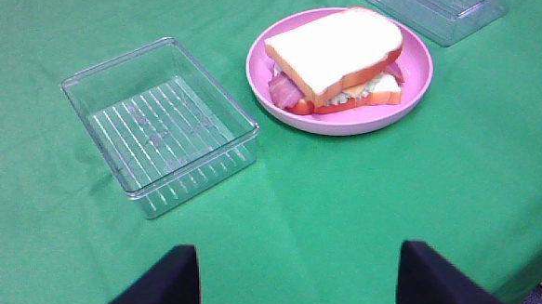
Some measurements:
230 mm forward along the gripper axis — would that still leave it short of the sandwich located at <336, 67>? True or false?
true
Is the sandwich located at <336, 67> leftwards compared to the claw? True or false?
false
